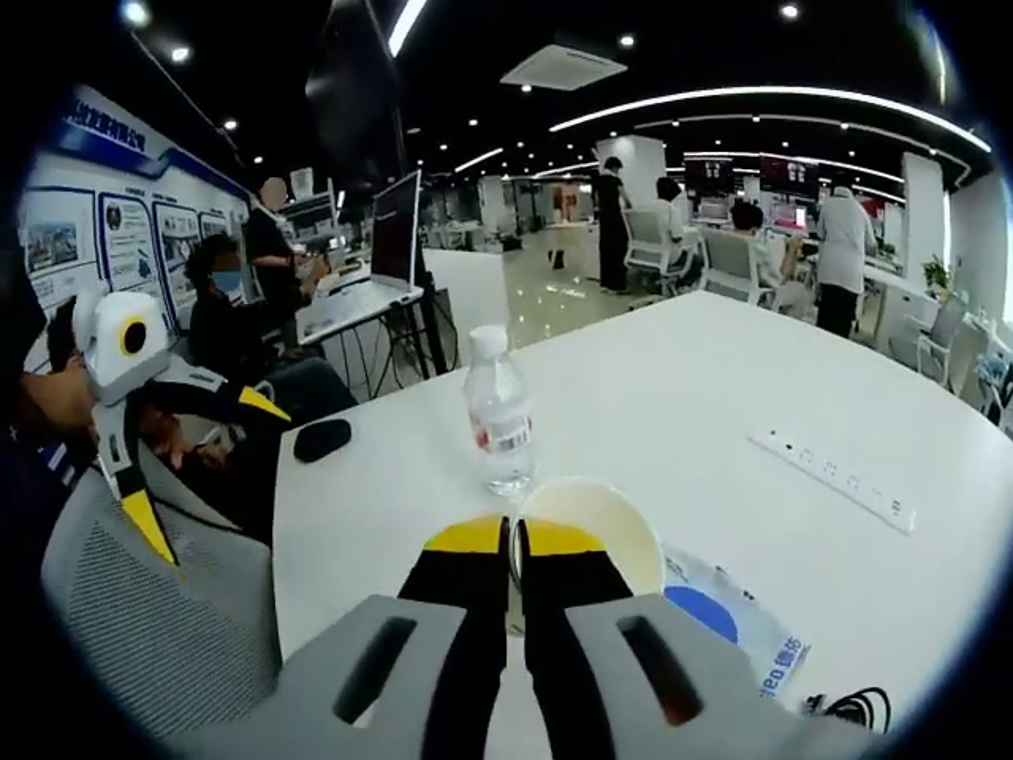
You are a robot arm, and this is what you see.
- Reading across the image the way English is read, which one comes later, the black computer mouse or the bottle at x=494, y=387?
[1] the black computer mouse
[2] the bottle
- 2
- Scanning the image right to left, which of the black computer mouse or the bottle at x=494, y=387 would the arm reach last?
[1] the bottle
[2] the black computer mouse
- 2
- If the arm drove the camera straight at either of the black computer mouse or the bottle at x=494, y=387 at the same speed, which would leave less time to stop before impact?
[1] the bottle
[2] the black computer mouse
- 1
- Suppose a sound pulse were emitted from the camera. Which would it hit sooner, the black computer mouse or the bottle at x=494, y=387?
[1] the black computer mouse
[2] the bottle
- 2
